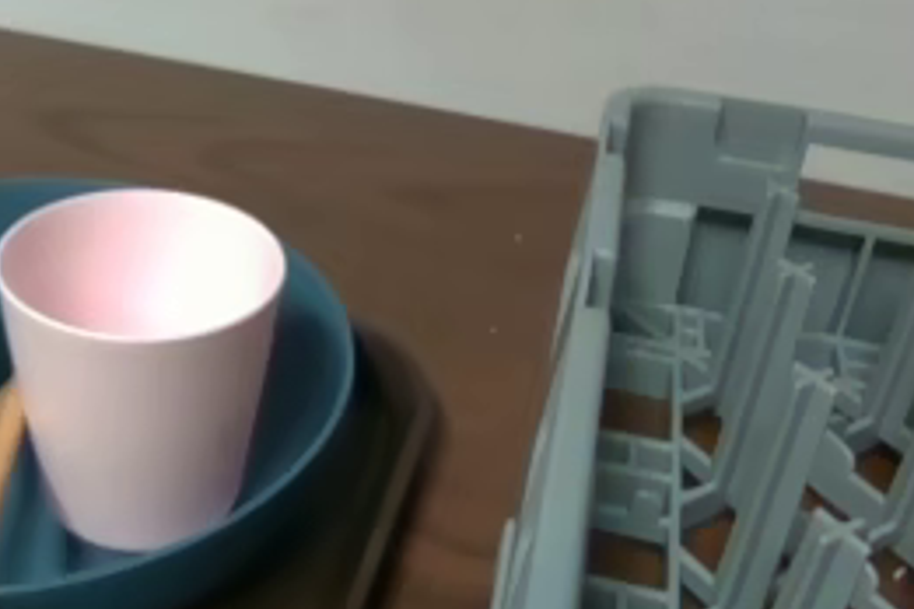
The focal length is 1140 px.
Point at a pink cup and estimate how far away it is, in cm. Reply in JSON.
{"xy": [141, 267], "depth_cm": 32.8}
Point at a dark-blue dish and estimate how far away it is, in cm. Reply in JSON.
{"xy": [71, 593], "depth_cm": 26.6}
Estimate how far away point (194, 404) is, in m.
0.280
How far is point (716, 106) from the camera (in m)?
0.386
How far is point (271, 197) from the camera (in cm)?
52.1
